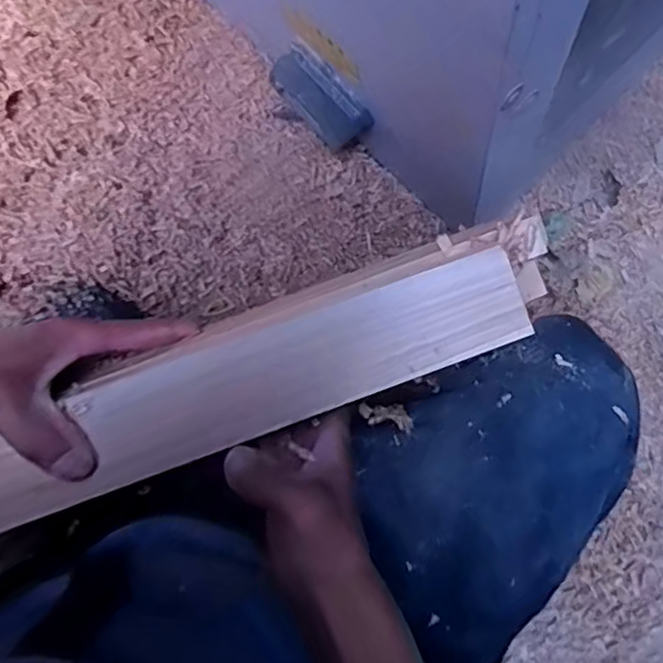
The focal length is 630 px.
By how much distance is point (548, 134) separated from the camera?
59.0cm

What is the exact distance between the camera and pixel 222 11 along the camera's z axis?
2.704 ft

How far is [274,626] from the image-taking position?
0.451 m

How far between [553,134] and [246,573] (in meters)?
0.476

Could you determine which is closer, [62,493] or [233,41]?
[62,493]

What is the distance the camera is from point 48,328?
438mm

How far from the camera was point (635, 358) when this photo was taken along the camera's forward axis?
2.586ft

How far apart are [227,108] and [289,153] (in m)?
0.112

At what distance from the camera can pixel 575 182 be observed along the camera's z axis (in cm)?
79.0

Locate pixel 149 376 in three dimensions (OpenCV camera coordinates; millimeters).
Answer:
(-102, 22, 408)

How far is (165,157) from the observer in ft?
2.633

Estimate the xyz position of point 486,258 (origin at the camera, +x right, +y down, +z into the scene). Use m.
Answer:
(0.098, -0.047, 0.380)

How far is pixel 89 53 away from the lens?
83.8 cm

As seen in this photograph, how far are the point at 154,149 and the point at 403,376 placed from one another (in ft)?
1.778

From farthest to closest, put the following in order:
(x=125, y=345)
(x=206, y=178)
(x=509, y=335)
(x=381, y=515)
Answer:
(x=206, y=178)
(x=381, y=515)
(x=125, y=345)
(x=509, y=335)

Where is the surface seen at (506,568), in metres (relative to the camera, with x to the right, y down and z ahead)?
(0.132, 0.170, 0.473)

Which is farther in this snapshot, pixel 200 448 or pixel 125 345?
pixel 125 345

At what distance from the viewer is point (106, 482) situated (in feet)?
1.373

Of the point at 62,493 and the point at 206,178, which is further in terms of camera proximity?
the point at 206,178

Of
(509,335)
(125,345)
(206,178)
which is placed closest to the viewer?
(509,335)

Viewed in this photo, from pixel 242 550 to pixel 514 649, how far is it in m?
0.448

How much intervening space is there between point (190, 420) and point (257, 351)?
0.056 metres

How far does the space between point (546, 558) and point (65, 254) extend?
0.560 meters
